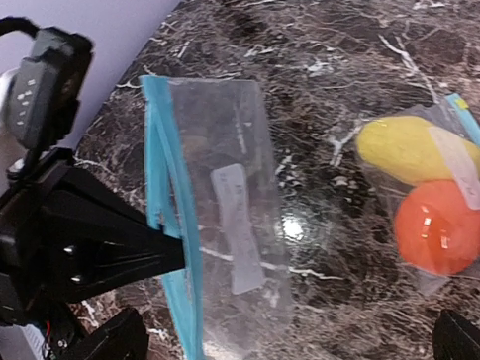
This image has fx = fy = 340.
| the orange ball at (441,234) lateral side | right |
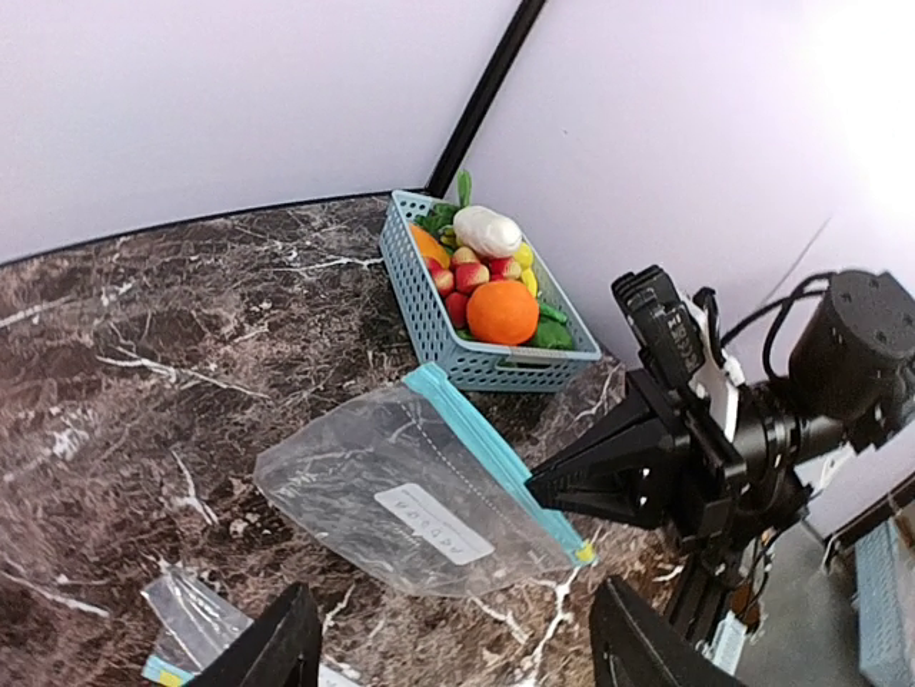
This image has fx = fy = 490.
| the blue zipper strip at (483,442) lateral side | right |
